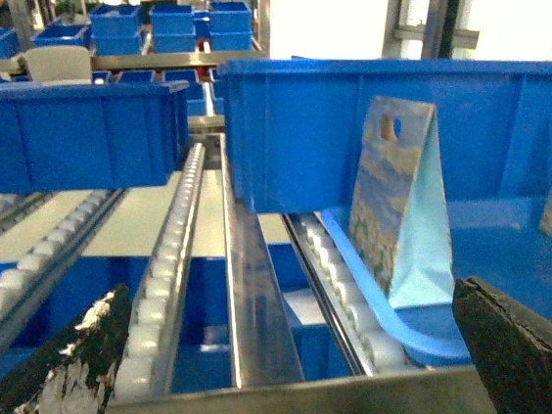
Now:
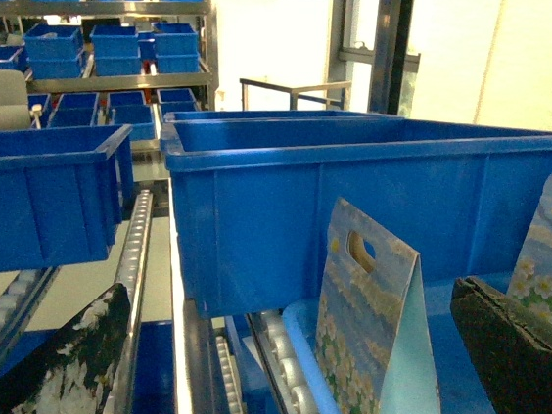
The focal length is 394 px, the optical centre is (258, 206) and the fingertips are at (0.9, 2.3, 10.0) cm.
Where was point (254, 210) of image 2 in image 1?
[300, 116]
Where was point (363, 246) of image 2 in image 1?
[392, 127]
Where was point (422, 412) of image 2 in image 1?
[435, 262]
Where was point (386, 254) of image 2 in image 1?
[409, 119]
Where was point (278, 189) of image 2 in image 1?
[322, 97]
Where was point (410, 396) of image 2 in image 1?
[425, 246]
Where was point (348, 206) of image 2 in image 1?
[382, 98]
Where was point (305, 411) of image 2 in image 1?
[336, 279]
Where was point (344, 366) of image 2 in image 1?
[371, 236]
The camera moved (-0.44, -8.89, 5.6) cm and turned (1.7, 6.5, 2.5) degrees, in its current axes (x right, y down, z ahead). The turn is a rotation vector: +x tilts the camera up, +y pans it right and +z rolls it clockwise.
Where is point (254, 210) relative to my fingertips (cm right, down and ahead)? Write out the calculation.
Same point in image 1: (300, 116)
Lens distortion: small
Without the rotation = (300, 116) rotated by (-1.7, -6.5, -2.5) degrees = (251, 128)
Shift in y = 128 - 210 = -82 px
Pixels from centre = 128 - 206 = -78 px
Depth = (focal length * move down - pixels from centre * move ahead) / shift = (394 * (-8.89) - (-78) * 5.6) / (-82) = (-3502.66 - (-436.8)) / (-82) = -3065.86 / (-82) = 37.4 cm
Right of the camera = (x - centre x) * depth / focal length = (254 - 258) * 37.4 / 394 = -0.4 cm
Down from the camera = (y - centre y) * depth / focal length = (210 - 206) * 37.4 / 394 = 0.4 cm
From the fingertips = (right, down, depth) - fingertips = (-0.4, 0.4, 37.4) - (0.9, 2.3, 10.0) = (-1.3, -1.9, 27.4) cm
Is that point where the fingertips would close? no
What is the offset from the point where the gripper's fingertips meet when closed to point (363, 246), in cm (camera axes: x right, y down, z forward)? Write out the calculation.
Same point in image 1: (392, 127)
Lens distortion: small
Without the rotation = (392, 127) rotated by (-1.7, -6.5, -2.5) degrees = (340, 137)
Shift in y = 137 - 246 = -109 px
Pixels from centre = 137 - 206 = -69 px
Depth = (focal length * move down - pixels from centre * move ahead) / shift = (394 * (-8.89) - (-69) * 5.6) / (-109) = (-3502.66 - (-386.4)) / (-109) = -3116.26 / (-109) = 28.6 cm
Right of the camera = (x - centre x) * depth / focal length = (363 - 258) * 28.6 / 394 = 7.6 cm
Down from the camera = (y - centre y) * depth / focal length = (246 - 206) * 28.6 / 394 = 2.9 cm
From the fingertips = (right, down, depth) - fingertips = (7.6, 2.9, 28.6) - (0.9, 2.3, 10.0) = (6.7, 0.6, 18.6) cm
Is that point where the fingertips would close? no
